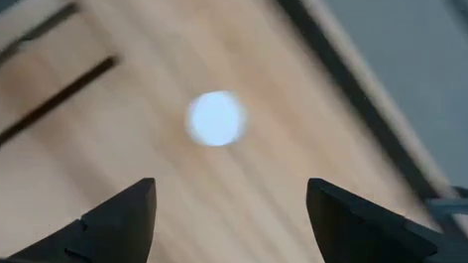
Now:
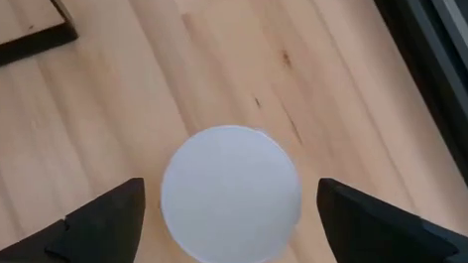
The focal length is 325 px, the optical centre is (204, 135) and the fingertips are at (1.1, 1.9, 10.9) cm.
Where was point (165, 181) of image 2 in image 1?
[192, 120]
